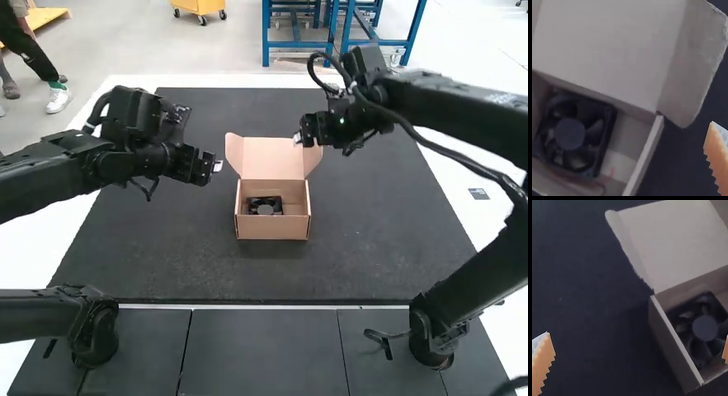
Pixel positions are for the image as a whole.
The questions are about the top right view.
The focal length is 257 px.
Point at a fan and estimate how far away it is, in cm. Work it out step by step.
Position in the image: (574, 136)
Edges: (563, 168), (585, 97)
Size in the image = sqrt((585 - 563)^2 + (168 - 97)^2) = 74 px
True size ≈ 9.8 cm
Depth = focal length * true size / size in the image = 257 * 9.8 / 74 = 34.0 cm
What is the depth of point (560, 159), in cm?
31.9
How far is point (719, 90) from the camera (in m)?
0.321
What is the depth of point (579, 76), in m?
0.265
